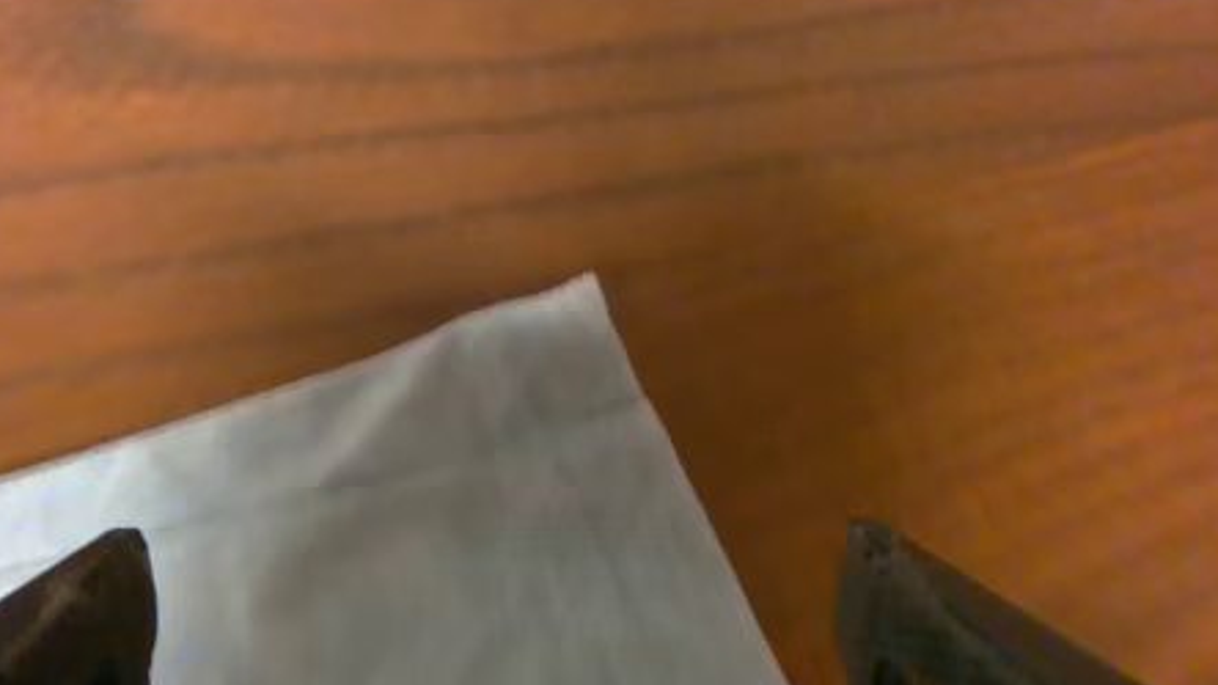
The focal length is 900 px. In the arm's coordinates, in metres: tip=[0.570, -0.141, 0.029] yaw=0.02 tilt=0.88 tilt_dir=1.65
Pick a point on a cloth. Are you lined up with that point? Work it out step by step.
Cloth: pixel (441, 526)
Going straight down, the gripper lands at: (502, 625)
Error right in the image ≈ -0.009 m
Error up in the image ≈ 0.013 m
Image right, in the arm's axes = (cos(yaw), sin(yaw)) = (cos(0.02), sin(0.02)) = (1.000, 0.020)
Image up, in the arm's axes = (-sin(yaw), cos(yaw)) = (-0.020, 1.000)
Move = error right × image right + error up × image up = -0.009 × (1.000, 0.020) + 0.013 × (-0.020, 1.000) = (-0.009, 0.013) m
Goal = tip + move = (0.570, -0.141) + (-0.009, 0.013) = (0.561, -0.128) m
Length of the move = √((-0.009)² + 0.013²) = 0.016 m
Lined up (within 0.02 m)? 0.016 < 0.02, so yes
